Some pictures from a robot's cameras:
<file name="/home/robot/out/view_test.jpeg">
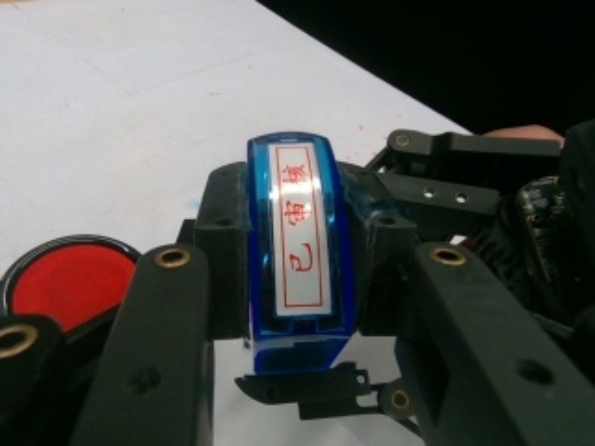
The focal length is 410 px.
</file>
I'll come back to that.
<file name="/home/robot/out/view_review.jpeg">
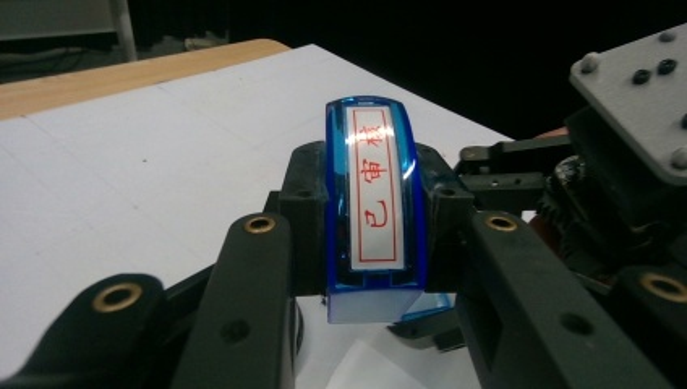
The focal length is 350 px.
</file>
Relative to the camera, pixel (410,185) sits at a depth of 88 millimetres.
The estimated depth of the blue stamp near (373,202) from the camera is 86 millimetres.
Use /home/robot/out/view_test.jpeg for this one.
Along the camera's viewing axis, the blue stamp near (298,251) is 91 millimetres out.
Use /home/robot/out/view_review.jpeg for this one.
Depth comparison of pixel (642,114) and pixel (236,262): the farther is pixel (642,114).
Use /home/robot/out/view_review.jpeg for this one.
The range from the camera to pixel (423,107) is 490 millimetres.
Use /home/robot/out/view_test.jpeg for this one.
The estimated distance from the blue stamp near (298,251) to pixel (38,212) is 185 millimetres.
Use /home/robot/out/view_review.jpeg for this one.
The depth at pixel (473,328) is 75 millimetres.
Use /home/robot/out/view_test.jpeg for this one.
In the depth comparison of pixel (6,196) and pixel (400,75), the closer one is pixel (6,196).
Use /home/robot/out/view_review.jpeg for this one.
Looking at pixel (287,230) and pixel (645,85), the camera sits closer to pixel (287,230).
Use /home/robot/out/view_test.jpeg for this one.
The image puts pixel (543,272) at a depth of 122 millimetres.
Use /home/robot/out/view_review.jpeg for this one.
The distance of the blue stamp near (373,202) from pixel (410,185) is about 11 millimetres.
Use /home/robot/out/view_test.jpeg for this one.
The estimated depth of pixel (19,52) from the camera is 291 millimetres.
